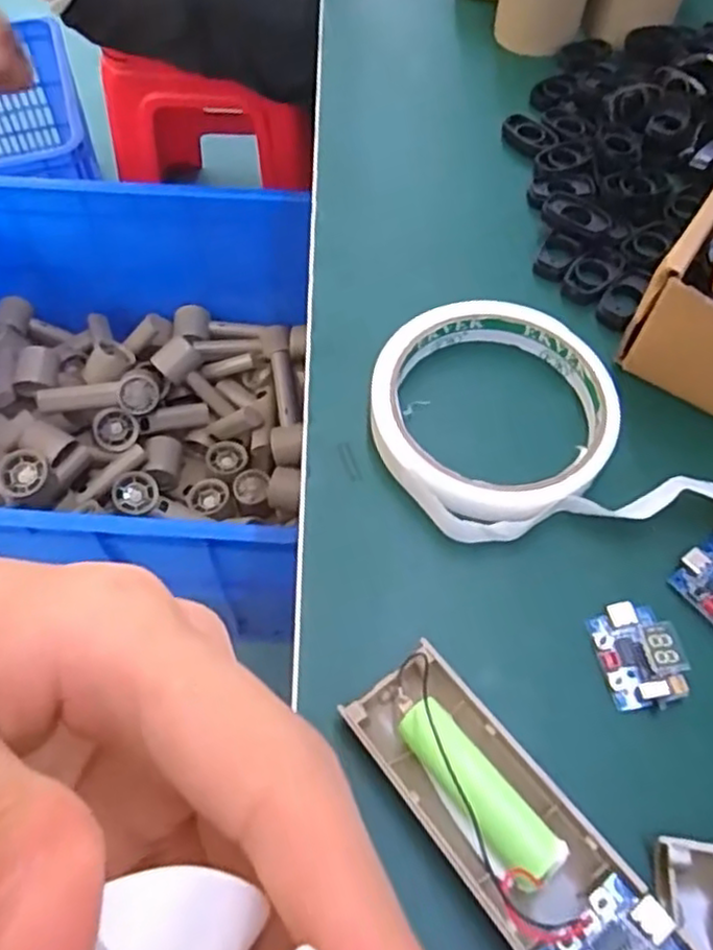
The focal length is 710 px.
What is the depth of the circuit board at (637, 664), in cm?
22.6
